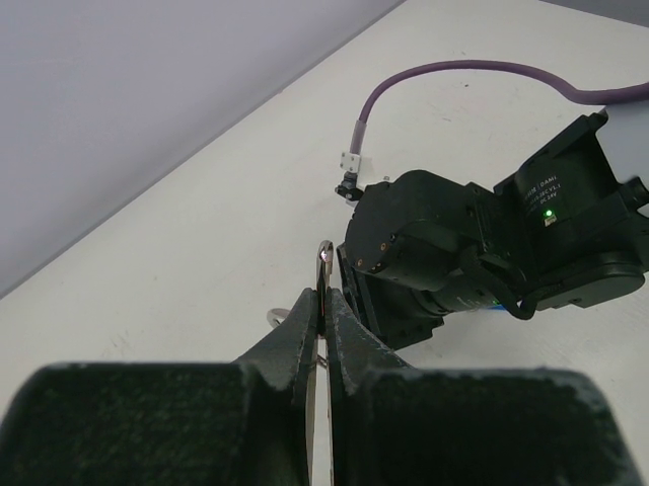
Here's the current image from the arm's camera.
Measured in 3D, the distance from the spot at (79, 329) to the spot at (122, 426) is 0.613 meters.
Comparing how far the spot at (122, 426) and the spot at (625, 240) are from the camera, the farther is the spot at (625, 240).
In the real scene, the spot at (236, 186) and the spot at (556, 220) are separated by 0.481 meters, point to point.
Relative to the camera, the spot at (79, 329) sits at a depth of 0.543 meters.
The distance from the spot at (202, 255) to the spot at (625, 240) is 0.482 meters.
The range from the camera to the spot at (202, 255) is 0.553 meters.
